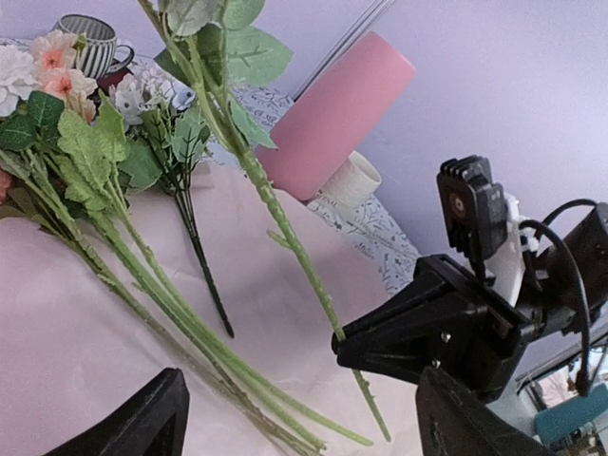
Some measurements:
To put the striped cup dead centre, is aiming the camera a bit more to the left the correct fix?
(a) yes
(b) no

a

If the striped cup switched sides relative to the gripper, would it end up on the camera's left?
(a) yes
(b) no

b

